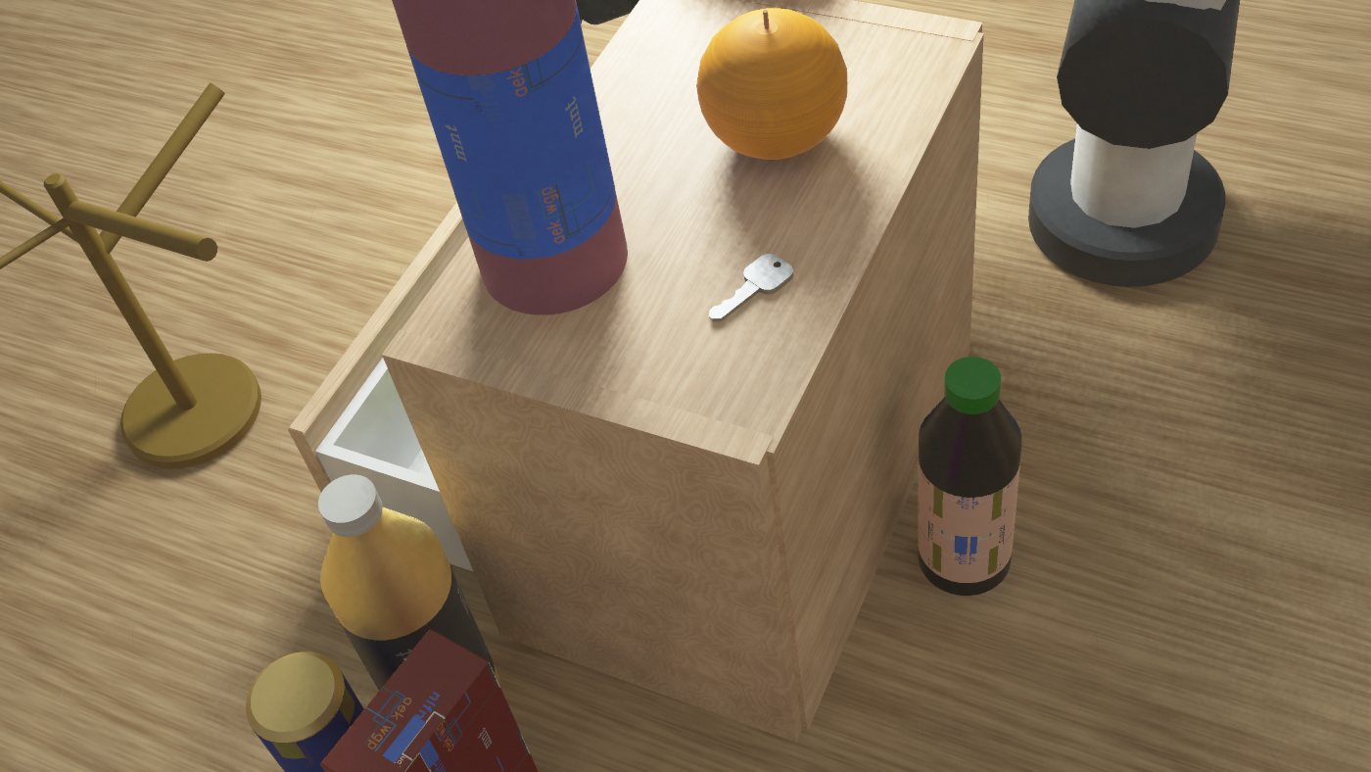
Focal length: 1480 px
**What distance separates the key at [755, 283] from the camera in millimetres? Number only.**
728

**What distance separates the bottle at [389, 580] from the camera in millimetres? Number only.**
779

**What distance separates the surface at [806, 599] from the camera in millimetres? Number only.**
790

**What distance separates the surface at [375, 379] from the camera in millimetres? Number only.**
950

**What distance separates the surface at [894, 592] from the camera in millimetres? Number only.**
929

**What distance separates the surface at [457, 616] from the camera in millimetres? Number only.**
833

